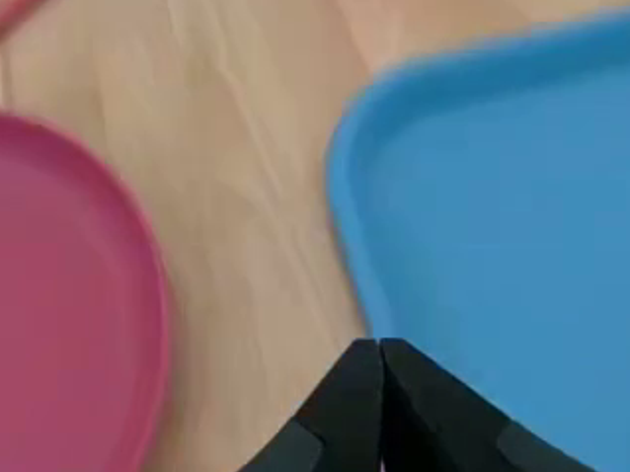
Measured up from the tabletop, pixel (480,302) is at 0 millimeters.
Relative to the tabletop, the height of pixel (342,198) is 21 millimeters.
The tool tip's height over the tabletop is 155 millimeters.
